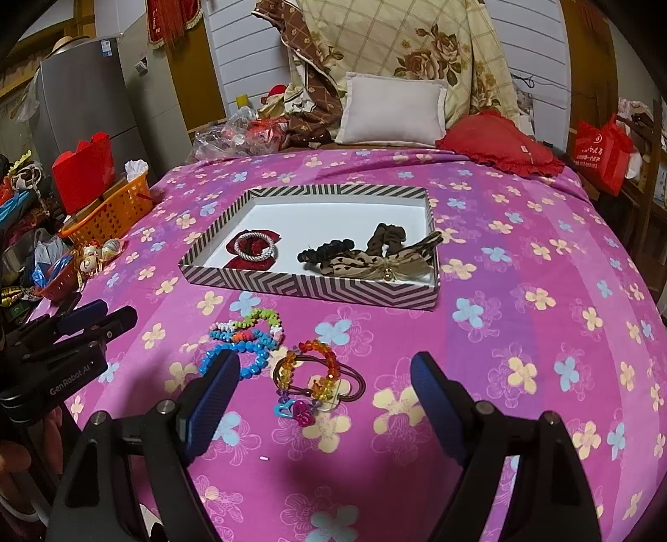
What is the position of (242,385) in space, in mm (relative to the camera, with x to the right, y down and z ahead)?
(-82, 103, 209)

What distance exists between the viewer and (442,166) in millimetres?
550

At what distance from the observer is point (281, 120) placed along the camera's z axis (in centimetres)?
93.3

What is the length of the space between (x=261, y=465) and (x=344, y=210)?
36.6 centimetres

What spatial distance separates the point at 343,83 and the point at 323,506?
3.973 feet

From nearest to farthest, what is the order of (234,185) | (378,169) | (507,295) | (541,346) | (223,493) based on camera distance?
(223,493), (541,346), (507,295), (378,169), (234,185)

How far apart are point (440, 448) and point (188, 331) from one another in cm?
28.3

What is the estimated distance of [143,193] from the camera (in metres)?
0.567

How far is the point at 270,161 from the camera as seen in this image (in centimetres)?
71.0

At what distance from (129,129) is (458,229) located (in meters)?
1.653

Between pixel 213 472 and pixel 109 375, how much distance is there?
0.671 ft

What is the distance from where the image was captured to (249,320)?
258mm

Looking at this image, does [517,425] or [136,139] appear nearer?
[517,425]

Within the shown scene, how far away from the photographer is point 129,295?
33.2 centimetres

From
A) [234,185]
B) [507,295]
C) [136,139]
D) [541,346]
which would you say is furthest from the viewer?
[136,139]

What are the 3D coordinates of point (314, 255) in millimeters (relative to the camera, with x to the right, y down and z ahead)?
(-21, -17, 286)

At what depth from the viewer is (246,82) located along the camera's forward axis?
1006 millimetres

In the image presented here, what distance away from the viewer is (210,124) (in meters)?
0.947

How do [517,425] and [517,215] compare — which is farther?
[517,215]

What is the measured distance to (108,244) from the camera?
1.378 ft

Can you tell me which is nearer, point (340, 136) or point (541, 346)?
point (541, 346)

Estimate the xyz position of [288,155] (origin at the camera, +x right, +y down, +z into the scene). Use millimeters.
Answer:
(-137, -361, 740)

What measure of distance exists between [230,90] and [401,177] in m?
1.149
